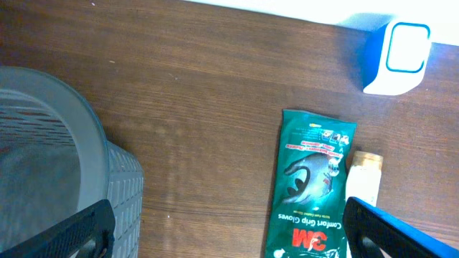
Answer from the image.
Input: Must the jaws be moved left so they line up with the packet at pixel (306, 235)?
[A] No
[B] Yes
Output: A
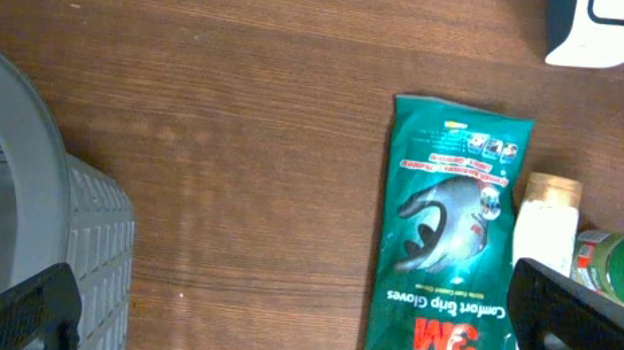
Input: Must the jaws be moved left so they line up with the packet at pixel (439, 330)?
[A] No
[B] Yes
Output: A
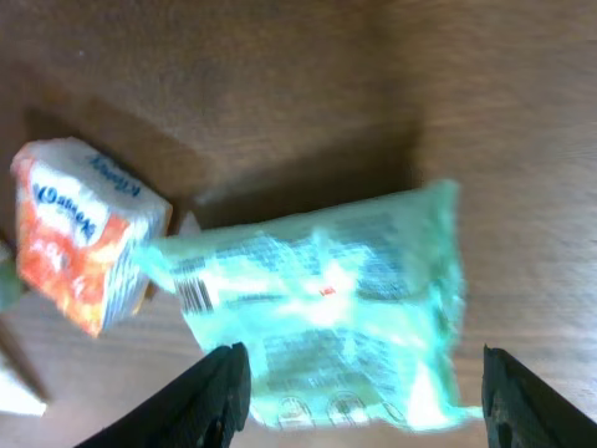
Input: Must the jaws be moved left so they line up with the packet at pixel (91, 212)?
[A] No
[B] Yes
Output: B
